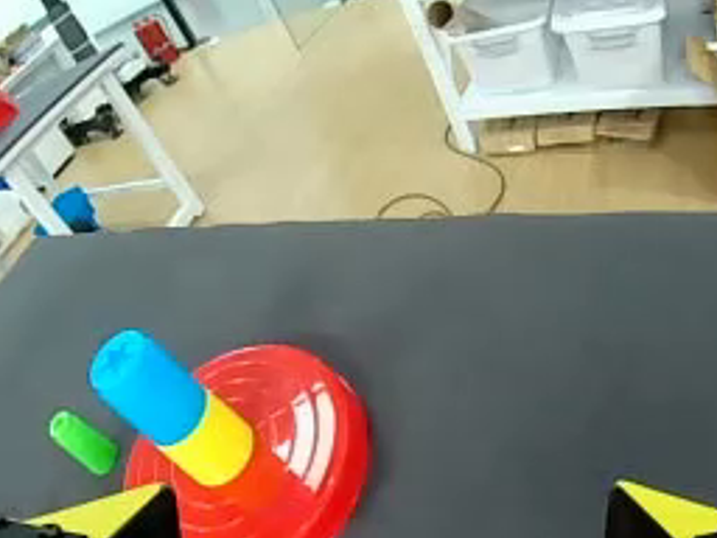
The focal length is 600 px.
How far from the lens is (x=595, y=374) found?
0.306 meters

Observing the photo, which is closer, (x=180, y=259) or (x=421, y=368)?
(x=421, y=368)

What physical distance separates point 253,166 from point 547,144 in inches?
47.34

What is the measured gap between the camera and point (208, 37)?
172.09 inches

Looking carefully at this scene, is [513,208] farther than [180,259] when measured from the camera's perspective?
Yes

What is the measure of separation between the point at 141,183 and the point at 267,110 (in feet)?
2.313

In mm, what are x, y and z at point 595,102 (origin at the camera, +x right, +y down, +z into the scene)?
(633, -459, 1475)

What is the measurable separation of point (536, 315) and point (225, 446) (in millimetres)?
202

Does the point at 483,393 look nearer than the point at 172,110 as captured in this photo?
Yes

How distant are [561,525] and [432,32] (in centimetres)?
153.6

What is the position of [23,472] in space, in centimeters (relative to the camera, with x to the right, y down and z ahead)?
(-31.0, 18.0, 45.7)

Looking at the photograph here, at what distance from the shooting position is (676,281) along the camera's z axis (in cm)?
32.2

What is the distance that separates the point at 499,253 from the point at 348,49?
268.0 cm

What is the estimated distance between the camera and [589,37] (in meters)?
1.367

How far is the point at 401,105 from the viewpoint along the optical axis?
218.0 centimetres

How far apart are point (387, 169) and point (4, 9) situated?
4.499 meters

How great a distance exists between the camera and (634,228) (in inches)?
14.35

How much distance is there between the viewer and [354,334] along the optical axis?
1.336ft

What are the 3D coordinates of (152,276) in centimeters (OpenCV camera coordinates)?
(-21.1, 0.6, 58.4)

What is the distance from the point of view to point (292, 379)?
14.44 inches

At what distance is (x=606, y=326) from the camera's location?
1.064 feet

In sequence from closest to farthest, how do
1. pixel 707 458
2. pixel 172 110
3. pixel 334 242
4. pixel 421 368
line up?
pixel 707 458
pixel 421 368
pixel 334 242
pixel 172 110

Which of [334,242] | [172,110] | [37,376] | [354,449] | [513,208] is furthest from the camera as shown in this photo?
[172,110]
